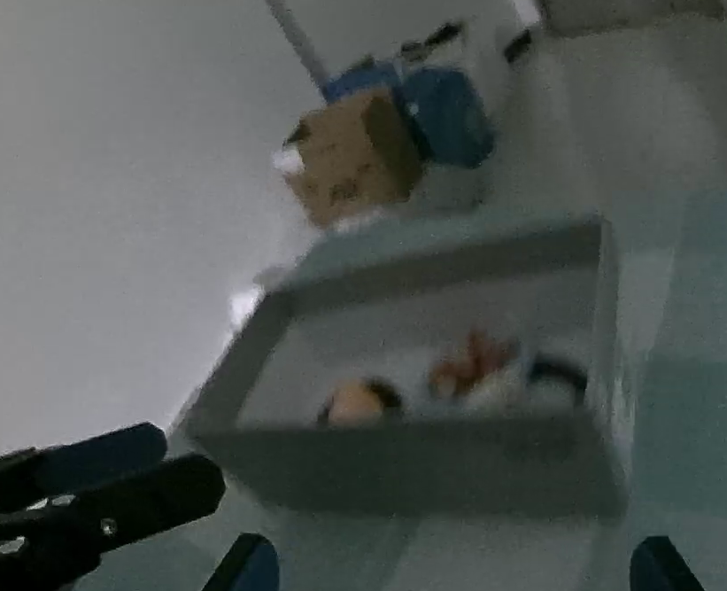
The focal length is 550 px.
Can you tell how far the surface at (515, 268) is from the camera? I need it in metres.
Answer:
About 0.231 m
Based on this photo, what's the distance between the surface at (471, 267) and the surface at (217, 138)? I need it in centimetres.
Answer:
About 110.5 cm
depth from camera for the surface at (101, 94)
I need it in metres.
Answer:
About 1.003 m
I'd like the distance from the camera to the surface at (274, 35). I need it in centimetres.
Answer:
About 131.1 cm
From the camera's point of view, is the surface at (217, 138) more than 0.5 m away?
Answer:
Yes
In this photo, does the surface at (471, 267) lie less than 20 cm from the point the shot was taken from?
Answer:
No
